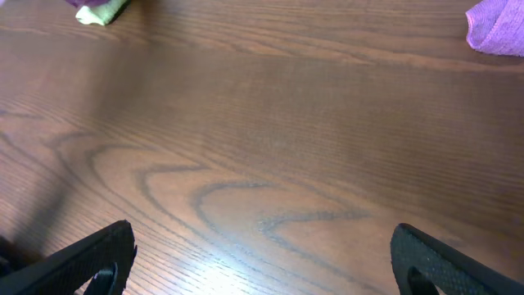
Relative to where the gripper currently aims, the cloth at (495, 16) lies 24 cm right and 8 cm up.
The picture puts the cloth at (495, 16) at a depth of 27 cm.
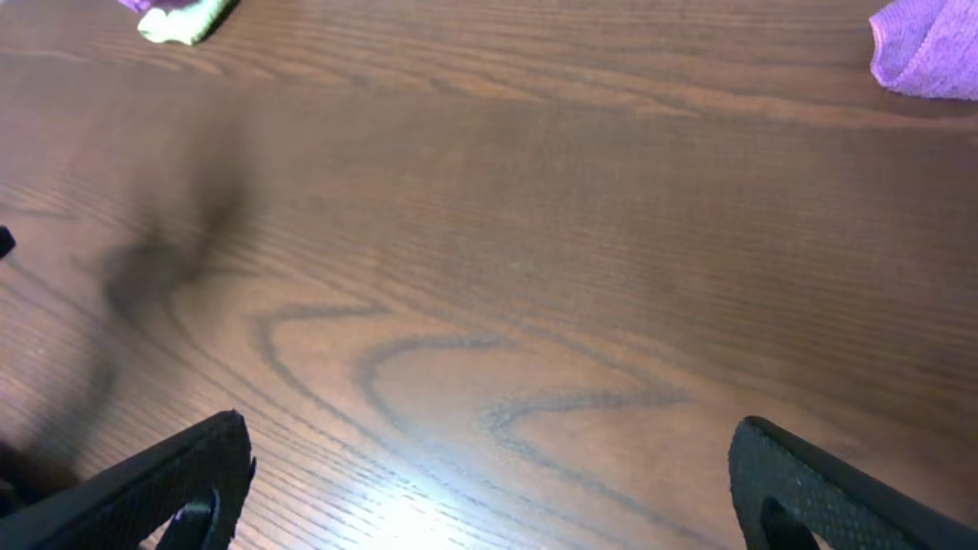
Relative to where the gripper currently aims, the cloth at (925, 29) lies 24 cm right and 8 cm up.
The picture puts the cloth at (925, 29) at a depth of 27 cm.
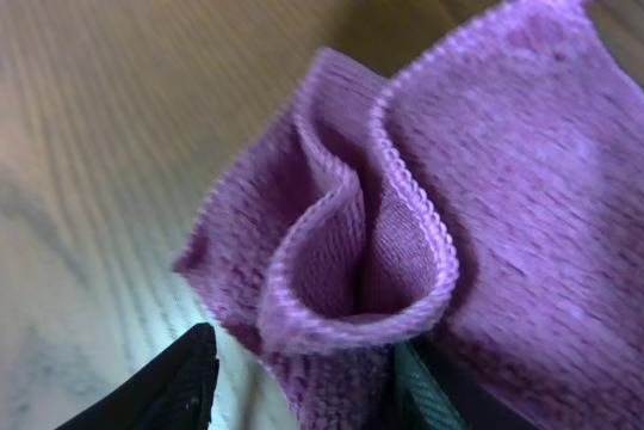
Relative to where the gripper currently aims, the cloth at (505, 154) lies 4 cm right and 5 cm up.
The picture puts the cloth at (505, 154) at a depth of 8 cm.
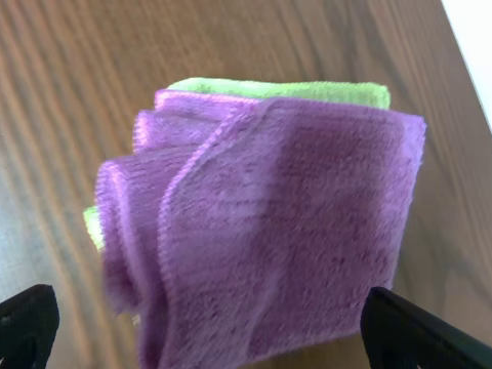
The picture puts the cloth at (252, 218) at a depth of 14 cm.
